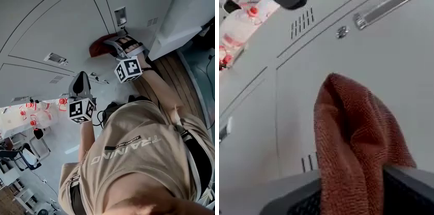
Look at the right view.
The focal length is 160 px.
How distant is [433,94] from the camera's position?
0.104 metres

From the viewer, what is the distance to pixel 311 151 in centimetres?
17.0

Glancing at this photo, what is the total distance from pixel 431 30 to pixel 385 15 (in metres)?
0.066

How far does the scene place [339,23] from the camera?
216mm

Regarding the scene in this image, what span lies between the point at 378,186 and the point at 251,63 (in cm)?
41.8

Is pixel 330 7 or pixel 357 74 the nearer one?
pixel 357 74

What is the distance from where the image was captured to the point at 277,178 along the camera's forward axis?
194 millimetres

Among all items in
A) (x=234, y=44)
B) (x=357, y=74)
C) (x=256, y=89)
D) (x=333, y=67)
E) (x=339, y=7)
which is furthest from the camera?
(x=234, y=44)

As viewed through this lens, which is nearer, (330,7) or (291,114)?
(291,114)

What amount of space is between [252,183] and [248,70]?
0.276m

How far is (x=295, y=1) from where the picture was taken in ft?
0.367

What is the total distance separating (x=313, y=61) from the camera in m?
0.221

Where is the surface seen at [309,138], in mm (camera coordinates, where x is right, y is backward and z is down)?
(-19, -177, 35)

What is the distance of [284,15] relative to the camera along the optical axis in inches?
15.17

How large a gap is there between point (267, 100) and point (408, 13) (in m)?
0.251

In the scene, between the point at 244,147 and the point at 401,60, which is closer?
the point at 401,60

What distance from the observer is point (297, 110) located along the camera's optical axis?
0.682 feet

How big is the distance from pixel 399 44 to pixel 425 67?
0.132 ft

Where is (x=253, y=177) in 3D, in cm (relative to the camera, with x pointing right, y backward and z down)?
(-11.2, -23.1, 10.5)

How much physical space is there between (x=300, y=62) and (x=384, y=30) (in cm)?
13.9

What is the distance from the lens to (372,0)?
0.188 metres

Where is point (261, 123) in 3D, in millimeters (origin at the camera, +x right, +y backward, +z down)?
(-107, -260, 27)

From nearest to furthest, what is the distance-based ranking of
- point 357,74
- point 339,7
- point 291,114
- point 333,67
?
point 357,74 < point 333,67 < point 291,114 < point 339,7
